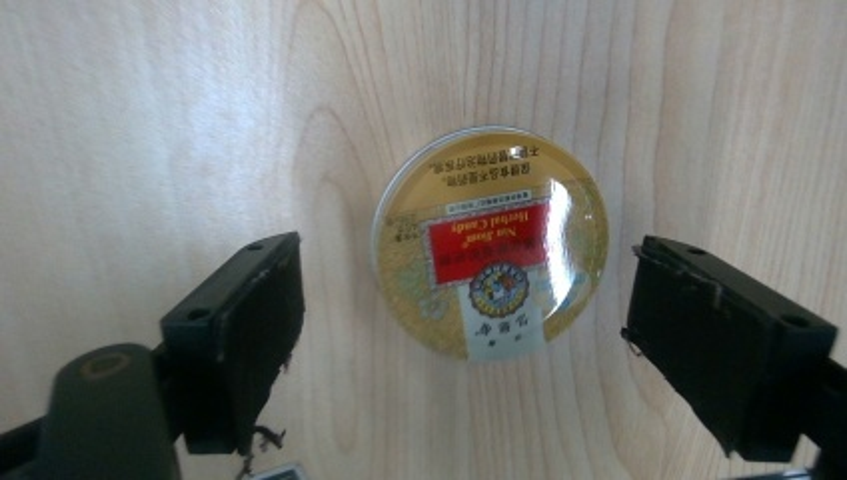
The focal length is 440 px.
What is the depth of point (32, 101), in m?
0.120
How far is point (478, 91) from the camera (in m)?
0.135
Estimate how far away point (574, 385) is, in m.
0.172
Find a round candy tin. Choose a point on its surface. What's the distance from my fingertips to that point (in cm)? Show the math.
Where the fingertips would meet: at (457, 265), depth ≈ 11.2 cm
Round candy tin: at (492, 225), depth ≈ 12.3 cm
Ahead = object depth − fingertip depth = 12.3 − 11.2 = 1.1 cm
Right of the fingertips ≈ 1.1 cm
Down from the fingertips ≈ -1.1 cm
Distance = √(ahead² + right² + down²) = √(1.1² + 1.1² + (-1.1)²) = 1.9 cm
